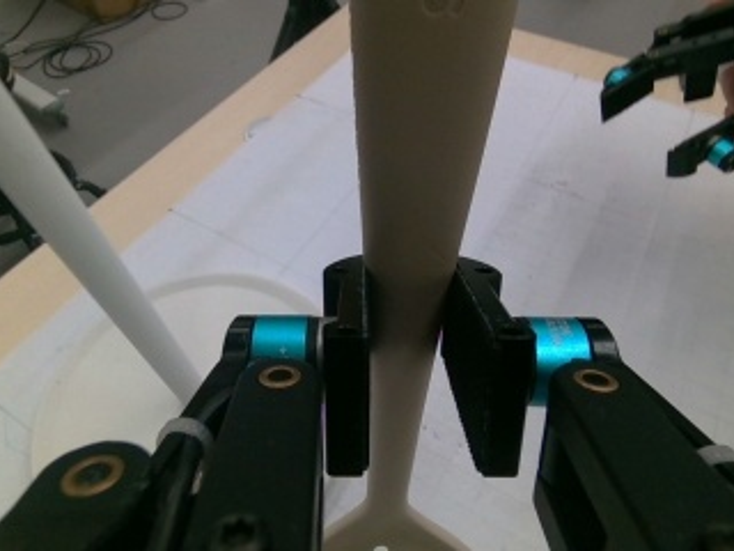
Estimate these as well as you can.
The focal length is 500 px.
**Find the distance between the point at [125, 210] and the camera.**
Roughly 44.9 centimeters

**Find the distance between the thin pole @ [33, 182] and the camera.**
Roughly 16.2 centimeters

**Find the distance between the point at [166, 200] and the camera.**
Roughly 45.5 centimeters

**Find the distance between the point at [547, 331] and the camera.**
Roughly 8.2 centimeters

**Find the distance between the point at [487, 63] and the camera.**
Roughly 6.6 centimeters

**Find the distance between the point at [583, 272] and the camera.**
Roughly 40.9 centimeters

